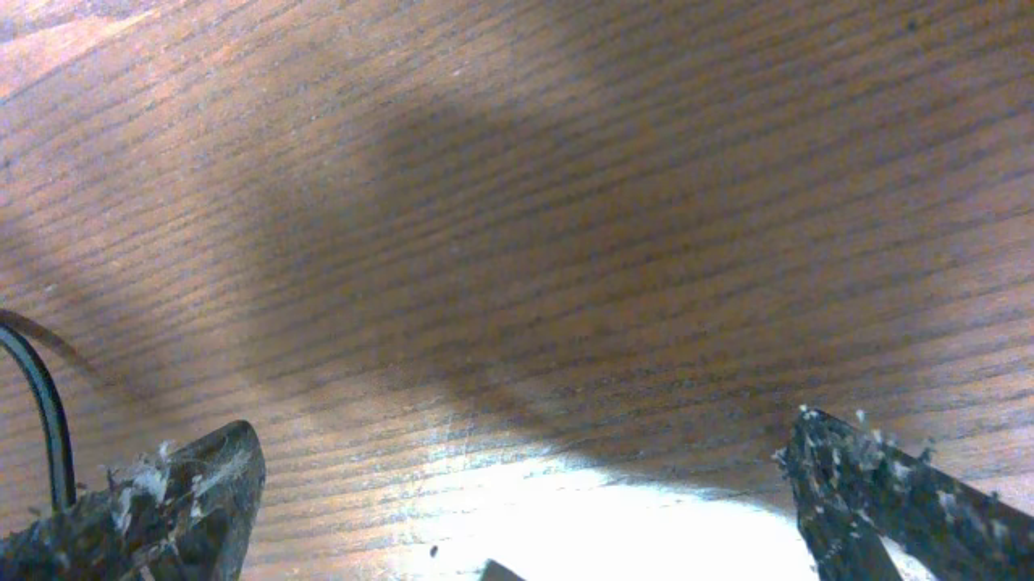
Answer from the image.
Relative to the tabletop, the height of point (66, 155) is 0 millimeters.
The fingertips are 18 millimeters off the tabletop.
